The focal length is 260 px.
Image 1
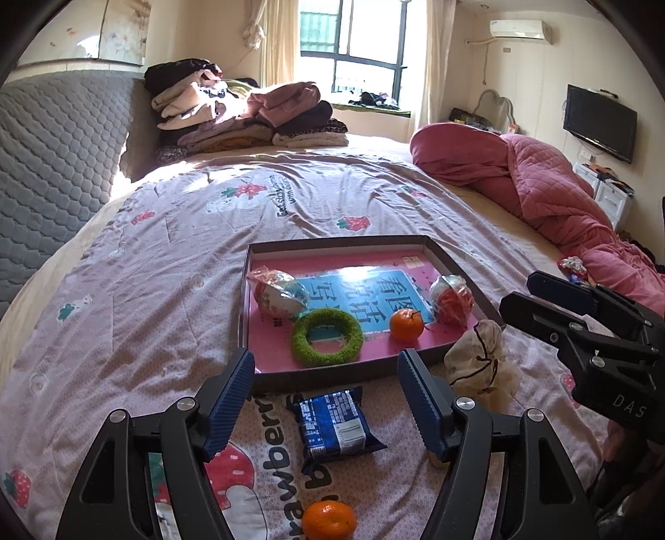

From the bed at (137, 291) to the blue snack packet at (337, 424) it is 33.1 cm.
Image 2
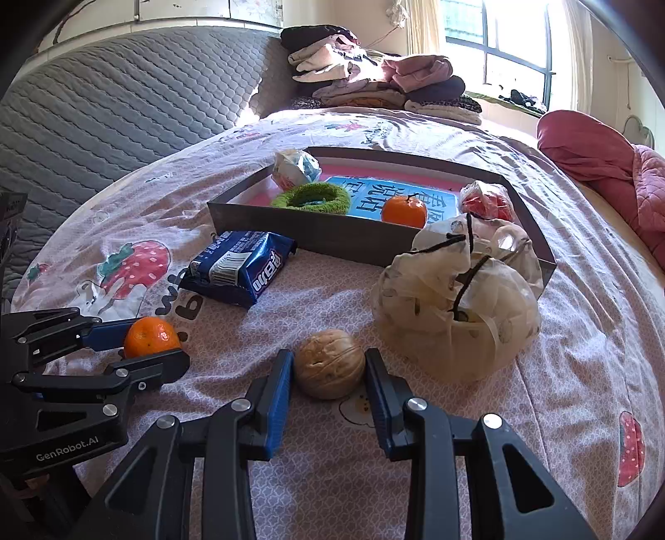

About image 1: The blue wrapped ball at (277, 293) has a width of 5.2 cm.
